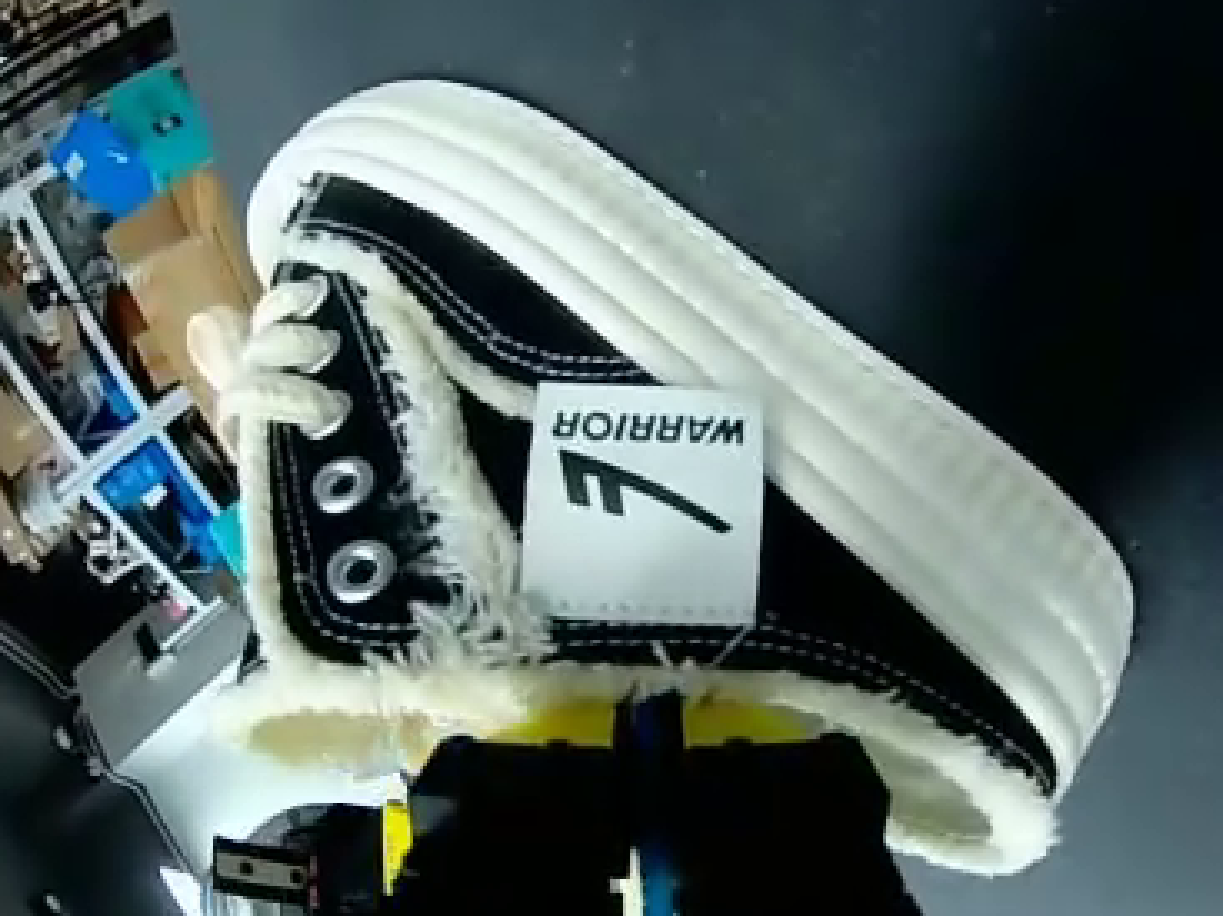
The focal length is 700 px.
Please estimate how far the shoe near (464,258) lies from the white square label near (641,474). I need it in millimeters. 56 mm
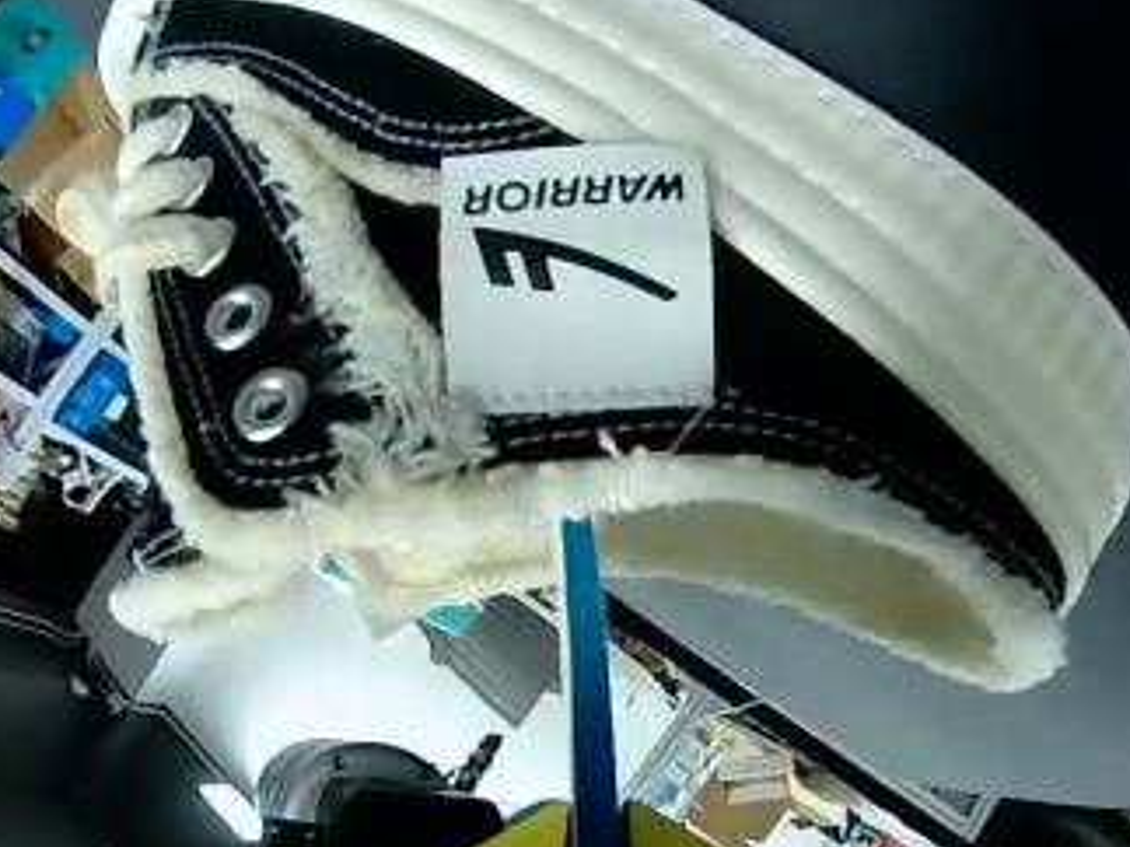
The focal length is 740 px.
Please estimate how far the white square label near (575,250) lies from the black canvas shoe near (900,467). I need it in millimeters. 50 mm
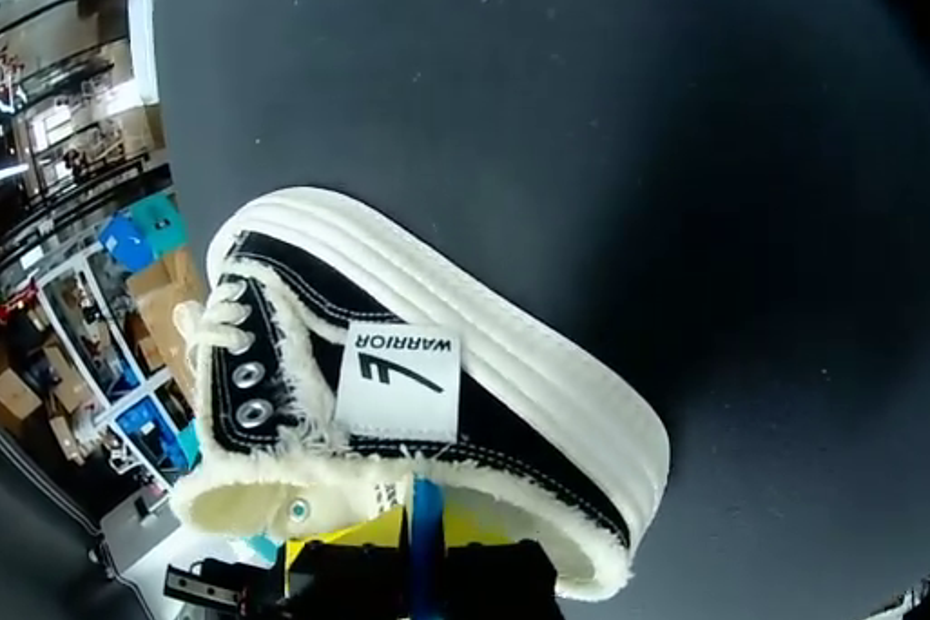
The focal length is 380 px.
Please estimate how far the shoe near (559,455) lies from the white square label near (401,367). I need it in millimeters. 53 mm
